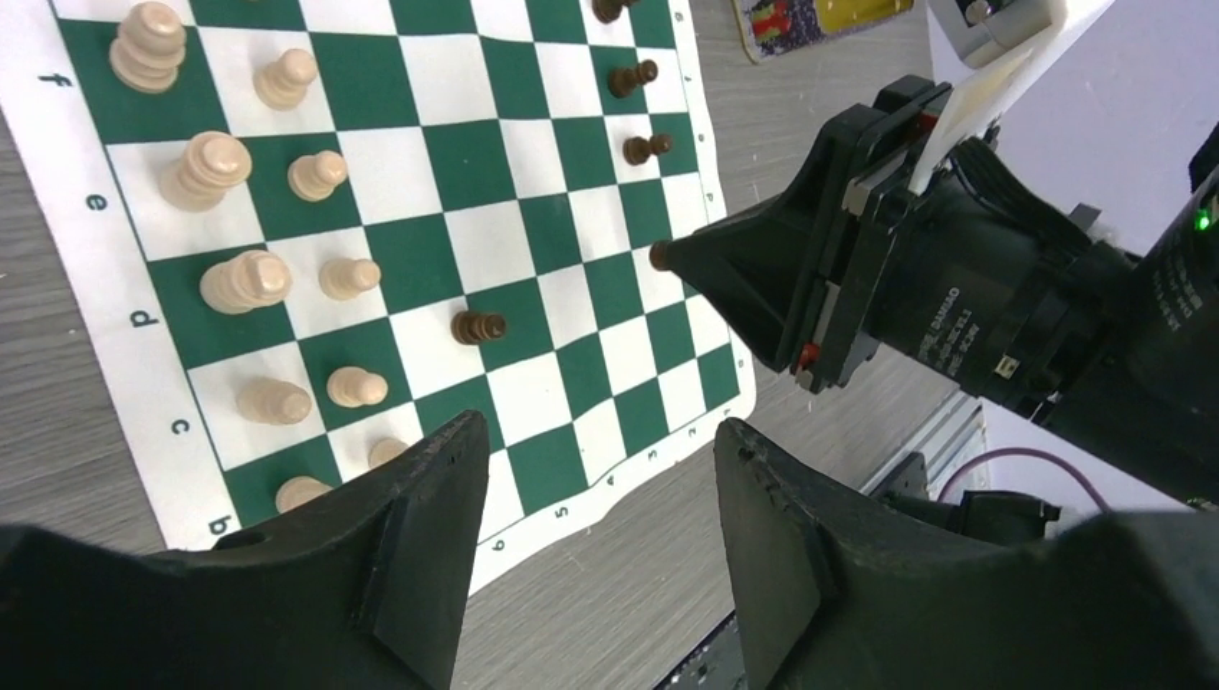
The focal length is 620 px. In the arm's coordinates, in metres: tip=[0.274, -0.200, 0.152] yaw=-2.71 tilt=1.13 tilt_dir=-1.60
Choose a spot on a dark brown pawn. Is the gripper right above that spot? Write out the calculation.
Dark brown pawn: at (480, 327)
Where the gripper would land: (371, 410)
Offset right in the image ≈ 0.037 m
Offset up in the image ≈ 0.035 m
Image right, in the arm's axes = (cos(yaw), sin(yaw)) = (cos(-2.71), sin(-2.71)) = (-0.908, -0.418)
Image up, in the arm's axes = (-sin(yaw), cos(yaw)) = (0.418, -0.908)
Move = offset right * image right + offset up * image up = 0.037 * (-0.908, -0.418) + 0.035 * (0.418, -0.908) = (-0.019, -0.047) m
Target = tip + move = (0.274, -0.200) + (-0.019, -0.047) = (0.255, -0.247) m
Length of the move = sqrt((-0.019)^2 + (-0.047)^2) = 0.051 m
Lined up (within 0.02 m)? 0.051 >= 0.02, so no
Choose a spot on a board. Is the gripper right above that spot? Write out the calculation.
Board: at (500, 212)
Where the gripper would land: (371, 410)
Offset right in the image ≈ 0.056 m
Offset up in the image ≈ 0.091 m
Image right, in the arm's axes = (cos(yaw), sin(yaw)) = (cos(-2.71), sin(-2.71)) = (-0.908, -0.418)
Image up, in the arm's axes = (-sin(yaw), cos(yaw)) = (0.418, -0.908)
Move = offset right * image right + offset up * image up = 0.056 * (-0.908, -0.418) + 0.091 * (0.418, -0.908) = (-0.013, -0.106) m
Target = tip + move = (0.274, -0.200) + (-0.013, -0.106) = (0.261, -0.306) m
Length of the move = sqrt((-0.013)^2 + (-0.106)^2) = 0.107 m
Lined up (within 0.02 m)? 0.107 >= 0.02, so no
